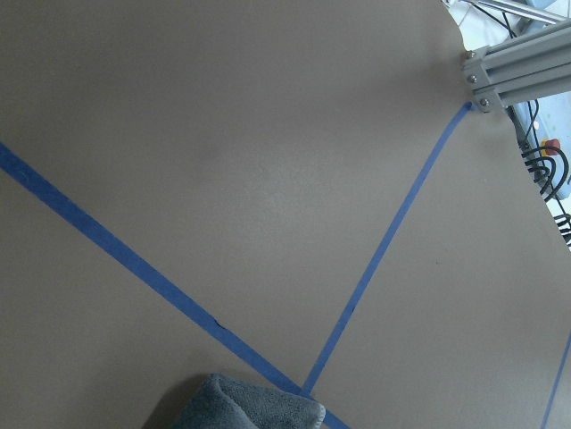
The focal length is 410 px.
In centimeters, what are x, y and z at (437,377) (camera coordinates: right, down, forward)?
(15.4, 16.3, 41.9)

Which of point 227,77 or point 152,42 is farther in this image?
point 227,77

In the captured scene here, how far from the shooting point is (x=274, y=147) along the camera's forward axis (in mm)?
314

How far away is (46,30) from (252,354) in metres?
0.241

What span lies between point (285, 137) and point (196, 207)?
0.300ft

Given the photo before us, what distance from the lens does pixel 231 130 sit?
29.4 centimetres

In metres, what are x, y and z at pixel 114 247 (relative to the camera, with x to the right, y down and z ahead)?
(-0.102, 0.018, 0.247)

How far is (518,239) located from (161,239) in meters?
0.451

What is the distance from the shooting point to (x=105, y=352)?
0.797ft

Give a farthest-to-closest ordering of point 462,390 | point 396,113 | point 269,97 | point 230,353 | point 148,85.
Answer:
1. point 462,390
2. point 396,113
3. point 269,97
4. point 230,353
5. point 148,85

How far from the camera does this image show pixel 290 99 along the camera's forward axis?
32.3 cm

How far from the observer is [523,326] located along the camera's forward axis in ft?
1.708

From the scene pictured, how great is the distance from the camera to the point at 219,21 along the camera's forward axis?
29.0cm

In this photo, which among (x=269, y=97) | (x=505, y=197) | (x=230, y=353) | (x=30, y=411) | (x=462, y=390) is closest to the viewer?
(x=30, y=411)

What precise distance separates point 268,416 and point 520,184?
1.401 ft

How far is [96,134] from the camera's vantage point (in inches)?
9.57

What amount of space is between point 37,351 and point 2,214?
3.00 inches

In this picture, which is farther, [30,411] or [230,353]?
[230,353]

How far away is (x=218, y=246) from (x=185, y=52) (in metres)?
0.131

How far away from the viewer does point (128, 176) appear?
25.2 centimetres

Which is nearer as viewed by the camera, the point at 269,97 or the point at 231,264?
the point at 231,264

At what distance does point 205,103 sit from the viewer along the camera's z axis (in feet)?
0.927

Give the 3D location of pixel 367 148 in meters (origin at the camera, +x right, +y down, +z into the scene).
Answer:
(0.073, -0.060, 0.370)
